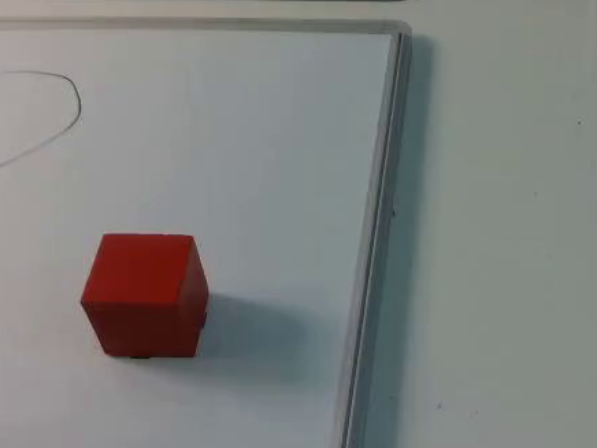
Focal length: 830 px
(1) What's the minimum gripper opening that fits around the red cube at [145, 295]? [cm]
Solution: roughly 7.2 centimeters
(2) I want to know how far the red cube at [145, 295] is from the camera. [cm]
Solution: roughly 43.2 centimeters
